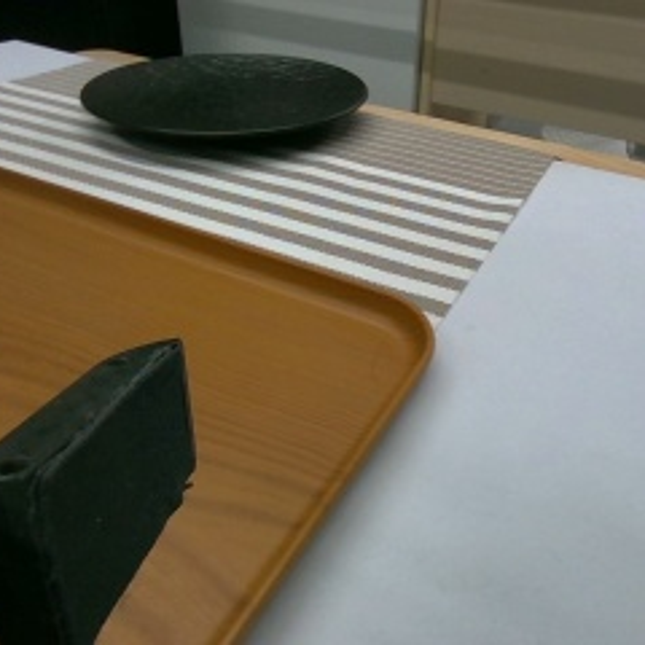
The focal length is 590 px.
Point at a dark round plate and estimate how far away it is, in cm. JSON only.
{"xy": [205, 95], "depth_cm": 46.5}
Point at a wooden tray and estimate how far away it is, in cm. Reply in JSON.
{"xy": [6, 278], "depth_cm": 25.7}
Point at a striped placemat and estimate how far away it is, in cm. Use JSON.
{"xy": [382, 197], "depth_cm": 35.2}
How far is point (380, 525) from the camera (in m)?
0.174
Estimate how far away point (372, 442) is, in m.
0.184
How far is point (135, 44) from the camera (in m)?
1.366
